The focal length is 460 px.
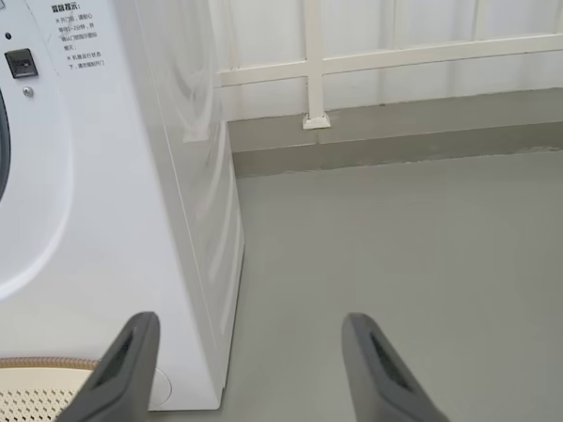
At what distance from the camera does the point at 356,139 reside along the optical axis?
48.15 inches

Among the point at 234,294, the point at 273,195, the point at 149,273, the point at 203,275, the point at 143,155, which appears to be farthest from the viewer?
the point at 273,195

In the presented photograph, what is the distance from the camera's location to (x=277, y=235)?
38.74 inches

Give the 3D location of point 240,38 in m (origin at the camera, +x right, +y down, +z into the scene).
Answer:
(-0.116, -0.446, 1.289)

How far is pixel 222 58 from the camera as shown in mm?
1285

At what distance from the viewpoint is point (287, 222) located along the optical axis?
1031 millimetres

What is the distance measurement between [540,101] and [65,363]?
4.319 ft

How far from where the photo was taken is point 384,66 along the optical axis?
4.177 ft

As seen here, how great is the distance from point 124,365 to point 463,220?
0.975 metres

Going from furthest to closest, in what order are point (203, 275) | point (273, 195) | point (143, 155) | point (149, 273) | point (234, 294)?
point (273, 195) → point (234, 294) → point (203, 275) → point (149, 273) → point (143, 155)

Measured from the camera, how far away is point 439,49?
125.8 cm

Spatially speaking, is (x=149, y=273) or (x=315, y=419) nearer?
(x=149, y=273)

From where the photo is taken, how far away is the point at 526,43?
1253 mm

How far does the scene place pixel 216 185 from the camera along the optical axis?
2.252ft

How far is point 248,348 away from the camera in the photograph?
698mm

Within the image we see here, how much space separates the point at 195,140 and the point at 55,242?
0.207 m

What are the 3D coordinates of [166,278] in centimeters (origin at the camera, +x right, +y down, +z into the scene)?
(-11.9, 6.8, 46.0)

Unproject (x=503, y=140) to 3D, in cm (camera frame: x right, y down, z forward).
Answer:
(52.8, -16.3, 120.8)

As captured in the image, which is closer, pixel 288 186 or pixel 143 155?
pixel 143 155

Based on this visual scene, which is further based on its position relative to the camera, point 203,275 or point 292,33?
point 292,33

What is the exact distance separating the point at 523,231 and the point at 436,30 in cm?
61.6

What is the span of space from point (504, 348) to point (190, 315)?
458mm

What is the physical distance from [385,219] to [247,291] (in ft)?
1.157
